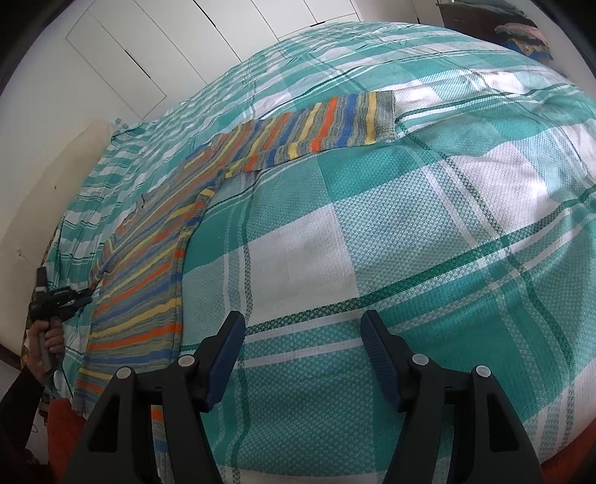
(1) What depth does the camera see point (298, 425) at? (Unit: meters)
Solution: 0.094 m
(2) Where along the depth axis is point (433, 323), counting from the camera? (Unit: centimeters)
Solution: 9.6 cm
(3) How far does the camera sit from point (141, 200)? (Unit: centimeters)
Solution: 45.7 cm
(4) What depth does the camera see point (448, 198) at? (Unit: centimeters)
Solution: 12.7 cm
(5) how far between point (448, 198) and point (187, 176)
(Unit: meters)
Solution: 0.405 m
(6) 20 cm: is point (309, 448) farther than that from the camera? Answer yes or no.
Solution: No
